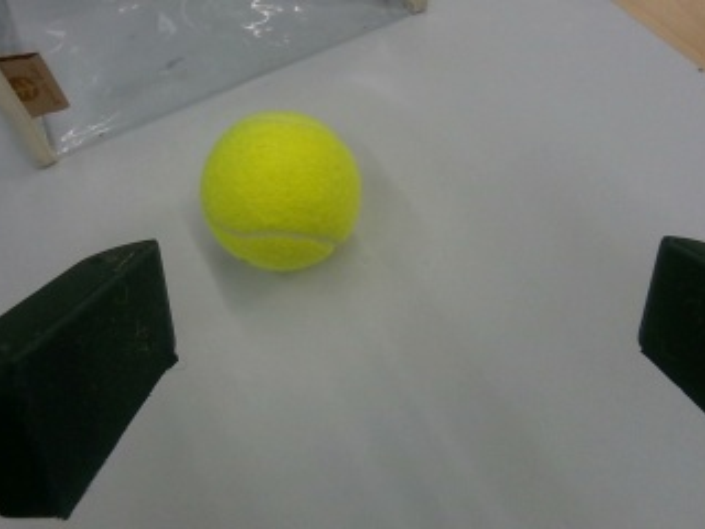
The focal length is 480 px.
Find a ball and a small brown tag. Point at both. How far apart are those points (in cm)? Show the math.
Ball: at (280, 190), depth: about 17.4 cm
Small brown tag: at (34, 84), depth: about 21.7 cm
Offset across the image: about 13.3 cm
Depth offset = 21.7 - 17.4 = 4.3 cm
Straight-line distance = sqrt(offset across the image^2 + depth offset^2) = sqrt(13.3^2 + 4.3^2) = 14.0 cm
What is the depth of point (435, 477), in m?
0.185
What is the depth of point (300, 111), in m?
0.270
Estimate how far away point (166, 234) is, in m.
0.231
